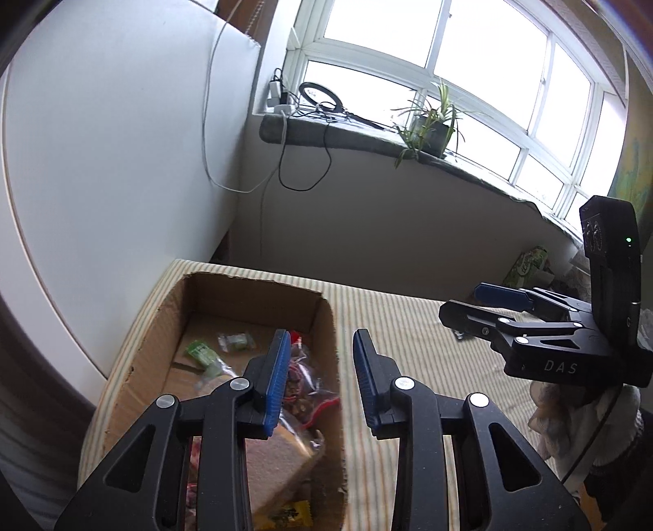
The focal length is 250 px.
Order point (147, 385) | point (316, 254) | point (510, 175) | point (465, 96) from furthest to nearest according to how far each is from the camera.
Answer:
point (510, 175), point (465, 96), point (316, 254), point (147, 385)

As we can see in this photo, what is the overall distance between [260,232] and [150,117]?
57.0 cm

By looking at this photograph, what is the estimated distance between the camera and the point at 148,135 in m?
0.209

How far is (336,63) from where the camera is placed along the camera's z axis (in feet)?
3.318

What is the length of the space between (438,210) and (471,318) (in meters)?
0.685

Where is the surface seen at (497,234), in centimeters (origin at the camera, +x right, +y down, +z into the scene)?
(66.3, -13.9, 77.1)

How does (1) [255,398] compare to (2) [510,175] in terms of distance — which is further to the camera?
(2) [510,175]

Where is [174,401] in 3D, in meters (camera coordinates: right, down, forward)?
(-0.046, 0.041, 0.061)

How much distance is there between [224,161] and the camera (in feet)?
1.648

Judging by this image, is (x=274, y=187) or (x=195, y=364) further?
(x=274, y=187)

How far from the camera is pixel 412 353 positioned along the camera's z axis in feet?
1.030

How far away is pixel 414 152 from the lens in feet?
2.003

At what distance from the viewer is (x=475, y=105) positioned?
3.548 feet

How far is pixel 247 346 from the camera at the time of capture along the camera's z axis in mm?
261

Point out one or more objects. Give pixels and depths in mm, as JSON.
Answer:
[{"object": "cardboard box", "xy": [261, 292], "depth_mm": 277}]

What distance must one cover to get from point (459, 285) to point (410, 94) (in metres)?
1.086

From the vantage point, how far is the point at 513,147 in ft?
4.028

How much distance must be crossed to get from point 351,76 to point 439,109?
2.400 feet
